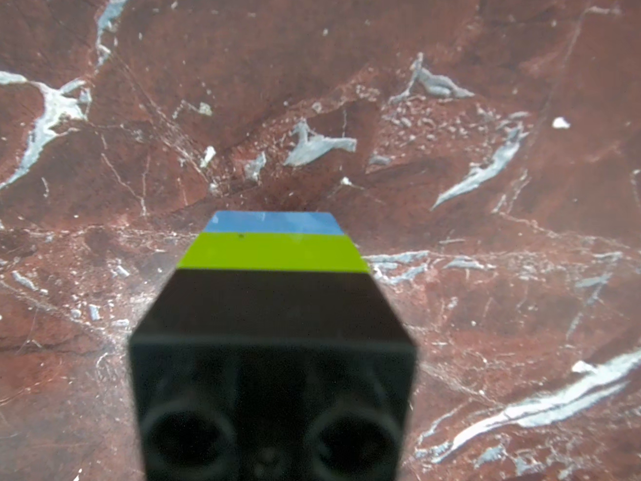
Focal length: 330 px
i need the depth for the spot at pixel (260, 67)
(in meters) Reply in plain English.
The distance between the lens and the spot at pixel (260, 67) is 0.111 m.
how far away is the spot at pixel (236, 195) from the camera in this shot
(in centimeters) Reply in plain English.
The distance from the camera to the spot at pixel (236, 195) is 12.2 cm.
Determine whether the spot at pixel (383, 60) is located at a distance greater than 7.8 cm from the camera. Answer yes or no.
Yes.
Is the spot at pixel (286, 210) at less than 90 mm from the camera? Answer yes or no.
No.
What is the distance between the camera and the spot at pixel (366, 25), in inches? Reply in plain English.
The distance from the camera to the spot at pixel (366, 25) is 4.4 in.
